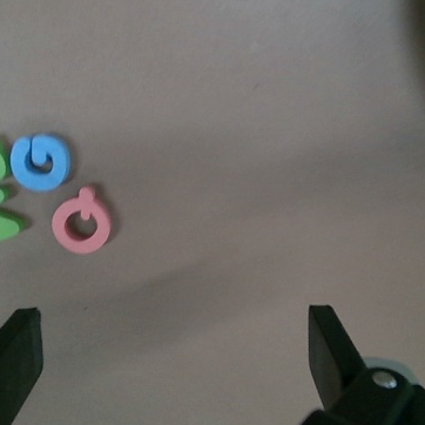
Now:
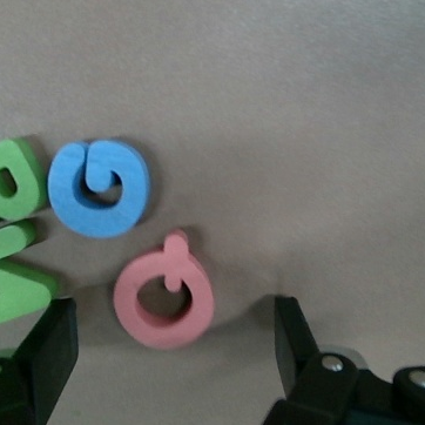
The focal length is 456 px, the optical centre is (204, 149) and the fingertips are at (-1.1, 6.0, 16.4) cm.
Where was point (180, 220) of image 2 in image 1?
[89, 179]
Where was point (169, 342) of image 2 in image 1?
[86, 248]
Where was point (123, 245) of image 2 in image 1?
[57, 195]
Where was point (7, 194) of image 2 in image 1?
out of view
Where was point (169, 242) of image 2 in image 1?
[82, 192]
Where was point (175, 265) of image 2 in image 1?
[86, 205]
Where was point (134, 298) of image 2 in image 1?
[64, 225]
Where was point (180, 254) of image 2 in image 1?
[88, 199]
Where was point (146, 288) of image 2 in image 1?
[71, 218]
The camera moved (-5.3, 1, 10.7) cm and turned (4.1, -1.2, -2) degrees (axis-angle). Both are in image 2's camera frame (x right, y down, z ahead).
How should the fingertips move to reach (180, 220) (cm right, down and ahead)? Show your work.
Match in image 1: (89, 179)
Lens distortion: small
Corrected for the turn = (89, 179) rotated by (-4.1, 1.2, 2) degrees = (97, 208)
Parallax in x = 97 - 180 = -83 px
Pixels from centre = 97 - 204 = -107 px
Depth = (focal length * move right - pixels from centre * move ahead) / parallax = (456 * (-5.3) - (-107) * 10.7) / (-83) = (-2416.8 - (-1144.9)) / (-83) = -1271.9 / (-83) = 15.3 cm
Right of the camera = (x - centre x) * depth / focal length = (180 - 204) * 15.3 / 456 = -0.8 cm
Down from the camera = (y - centre y) * depth / focal length = (220 - 149) * 15.3 / 456 = 2.4 cm
From the fingertips = (right, down, depth) - fingertips = (-0.8, 2.4, 15.3) - (-1.1, 6.0, 16.4) = (0.3, -3.6, -1.1) cm
Between the fingers? no
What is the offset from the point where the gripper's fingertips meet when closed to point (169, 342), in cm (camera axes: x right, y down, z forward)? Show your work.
Match in image 1: (86, 248)
Lens distortion: small
Corrected for the turn = (86, 248) rotated by (-4.1, 1.2, 2) degrees = (90, 278)
Parallax in x = 90 - 169 = -79 px
Pixels from centre = 90 - 204 = -114 px
Depth = (focal length * move right - pixels from centre * move ahead) / parallax = (456 * (-5.3) - (-114) * 10.7) / (-79) = (-2416.8 - (-1219.8)) / (-79) = -1197 / (-79) = 15.2 cm
Right of the camera = (x - centre x) * depth / focal length = (169 - 204) * 15.2 / 456 = -1.2 cm
Down from the camera = (y - centre y) * depth / focal length = (342 - 149) * 15.2 / 456 = 6.4 cm
From the fingertips = (right, down, depth) - fingertips = (-1.2, 6.4, 15.2) - (-1.1, 6.0, 16.4) = (-0.1, 0.4, -1.2) cm
Between the fingers? yes
